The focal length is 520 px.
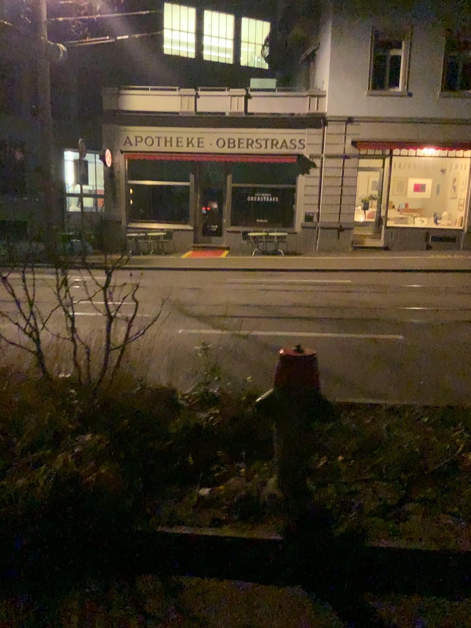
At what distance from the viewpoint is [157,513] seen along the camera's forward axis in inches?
96.3

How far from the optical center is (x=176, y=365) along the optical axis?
3480mm

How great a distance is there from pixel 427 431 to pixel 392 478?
1.87 ft

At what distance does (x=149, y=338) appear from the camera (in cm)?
353

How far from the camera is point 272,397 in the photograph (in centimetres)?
240

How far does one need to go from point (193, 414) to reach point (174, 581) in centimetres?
119

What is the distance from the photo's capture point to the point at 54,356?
334cm

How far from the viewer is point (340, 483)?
263 centimetres

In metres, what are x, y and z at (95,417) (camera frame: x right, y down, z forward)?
(-0.80, 0.63, 3.01)

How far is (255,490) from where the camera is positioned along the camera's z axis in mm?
2545

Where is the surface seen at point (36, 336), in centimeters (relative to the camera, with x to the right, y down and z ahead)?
(-112, 16, 297)

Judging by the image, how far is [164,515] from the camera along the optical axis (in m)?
2.44

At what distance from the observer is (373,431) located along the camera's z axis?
3.19m

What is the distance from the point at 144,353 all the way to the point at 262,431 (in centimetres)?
102

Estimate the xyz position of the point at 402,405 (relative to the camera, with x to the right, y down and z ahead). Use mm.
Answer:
(1131, 658, 3525)
